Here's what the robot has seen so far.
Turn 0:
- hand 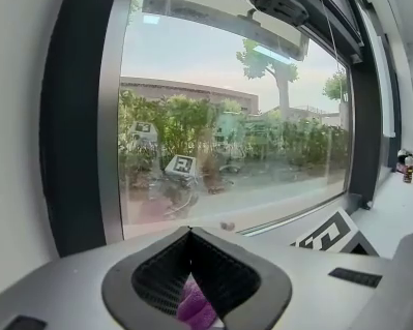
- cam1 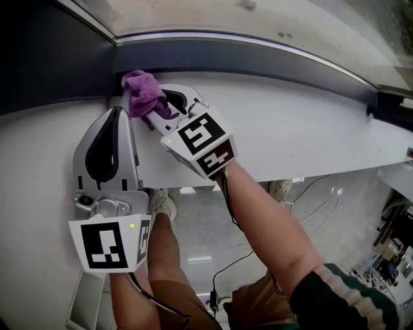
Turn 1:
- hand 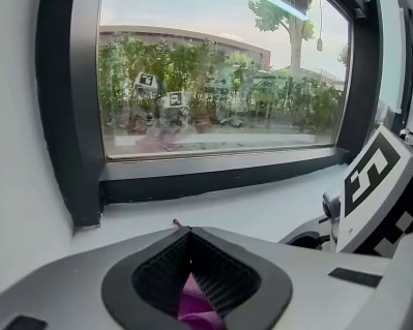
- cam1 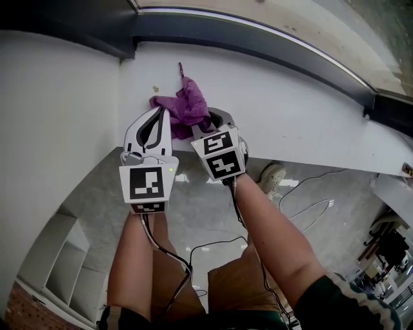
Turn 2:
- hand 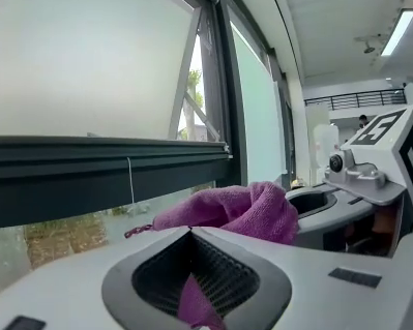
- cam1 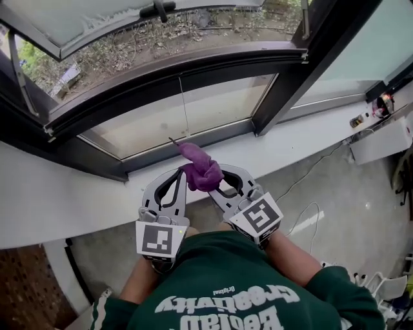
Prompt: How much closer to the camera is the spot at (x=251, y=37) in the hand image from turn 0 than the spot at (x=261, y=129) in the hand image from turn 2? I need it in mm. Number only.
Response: 990

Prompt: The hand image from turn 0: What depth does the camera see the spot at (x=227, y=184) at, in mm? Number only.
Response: 318

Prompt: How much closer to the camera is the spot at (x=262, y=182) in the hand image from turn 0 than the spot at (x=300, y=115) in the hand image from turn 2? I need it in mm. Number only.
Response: 2131

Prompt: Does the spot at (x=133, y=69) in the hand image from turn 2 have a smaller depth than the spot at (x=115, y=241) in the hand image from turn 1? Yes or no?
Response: no

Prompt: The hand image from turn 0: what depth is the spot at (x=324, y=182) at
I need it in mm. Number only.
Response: 495

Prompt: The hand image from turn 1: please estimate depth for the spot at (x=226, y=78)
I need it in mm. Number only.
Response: 323

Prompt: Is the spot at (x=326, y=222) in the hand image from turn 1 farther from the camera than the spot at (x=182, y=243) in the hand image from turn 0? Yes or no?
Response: yes

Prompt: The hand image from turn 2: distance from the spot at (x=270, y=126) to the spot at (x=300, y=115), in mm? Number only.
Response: 1452

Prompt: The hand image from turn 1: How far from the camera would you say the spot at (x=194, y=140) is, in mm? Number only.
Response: 362

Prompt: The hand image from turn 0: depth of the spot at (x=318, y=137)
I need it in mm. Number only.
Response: 439

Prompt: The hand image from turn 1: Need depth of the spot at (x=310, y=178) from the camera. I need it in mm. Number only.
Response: 429

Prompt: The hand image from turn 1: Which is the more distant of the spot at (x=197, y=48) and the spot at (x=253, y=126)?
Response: spot at (x=253, y=126)

